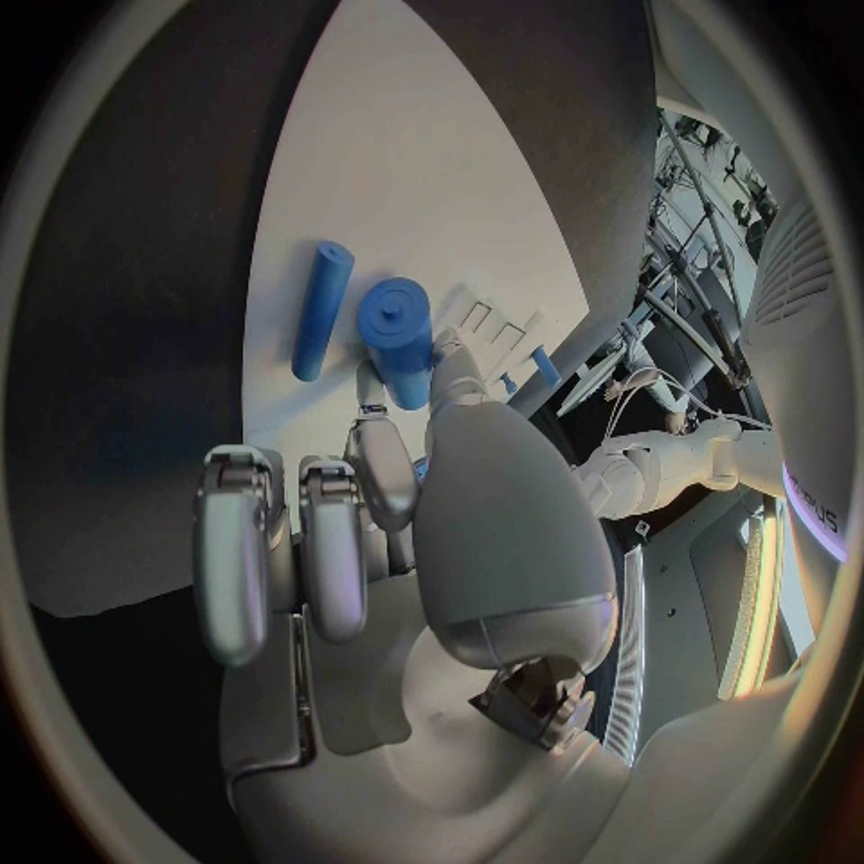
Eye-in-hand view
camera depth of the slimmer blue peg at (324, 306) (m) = 0.081
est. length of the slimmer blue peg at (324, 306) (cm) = 5.1
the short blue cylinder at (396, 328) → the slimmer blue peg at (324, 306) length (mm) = 30
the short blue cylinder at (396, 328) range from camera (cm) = 9.6
